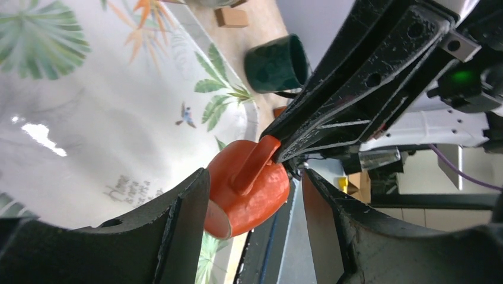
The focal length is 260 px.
How far left or right should I steer the arm to line up with the wooden block at (231, 17)? Round it. Tell me briefly.
Answer: 0.04 metres to the left, roughly.
How far must you still advance to be level with the wooden block at (231, 17)? Round it. Tell me briefly.
Answer: Around 0.32 metres to go.
Check whether the end effector's approach axis comes within 0.037 metres of the orange mug at (250, 183). (yes/no)
Answer: Yes.
